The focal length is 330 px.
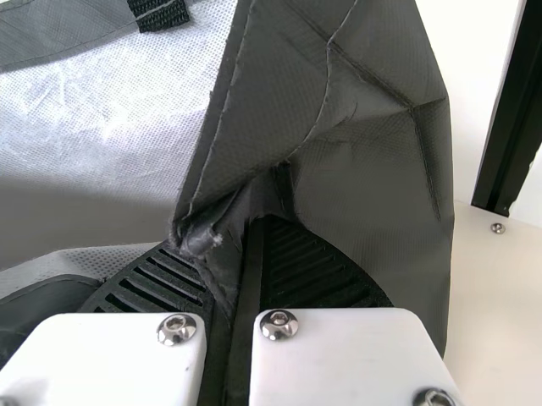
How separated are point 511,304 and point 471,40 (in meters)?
0.253

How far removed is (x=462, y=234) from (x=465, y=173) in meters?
0.071

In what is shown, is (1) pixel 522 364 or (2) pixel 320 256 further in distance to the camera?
(1) pixel 522 364

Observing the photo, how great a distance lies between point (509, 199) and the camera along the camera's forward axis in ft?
1.173

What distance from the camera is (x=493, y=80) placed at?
0.275 m

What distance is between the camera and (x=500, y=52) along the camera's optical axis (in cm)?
25.6

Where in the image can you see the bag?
(373,161)

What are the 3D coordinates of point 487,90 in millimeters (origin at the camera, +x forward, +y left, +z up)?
(284, -187, 96)

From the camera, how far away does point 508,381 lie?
0.963 ft

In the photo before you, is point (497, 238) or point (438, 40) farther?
point (497, 238)

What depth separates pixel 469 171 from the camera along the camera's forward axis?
364mm

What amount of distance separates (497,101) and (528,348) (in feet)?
0.741

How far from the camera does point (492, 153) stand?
32.8cm

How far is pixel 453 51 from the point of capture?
0.908 ft

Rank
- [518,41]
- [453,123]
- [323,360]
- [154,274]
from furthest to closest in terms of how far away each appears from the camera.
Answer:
[453,123], [518,41], [154,274], [323,360]

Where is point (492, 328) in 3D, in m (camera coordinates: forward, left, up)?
(0.320, -0.215, -0.123)

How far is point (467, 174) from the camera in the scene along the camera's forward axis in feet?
1.214

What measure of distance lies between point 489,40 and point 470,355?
10.97 inches
